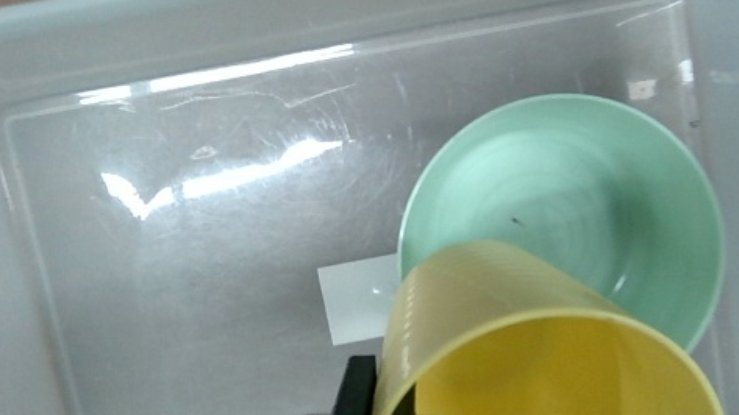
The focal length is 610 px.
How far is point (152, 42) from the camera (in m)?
0.201
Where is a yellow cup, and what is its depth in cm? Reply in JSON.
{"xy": [511, 351], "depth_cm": 21.5}
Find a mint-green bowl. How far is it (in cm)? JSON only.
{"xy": [577, 180], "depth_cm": 26.7}
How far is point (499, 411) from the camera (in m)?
0.205
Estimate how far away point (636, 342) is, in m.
0.161
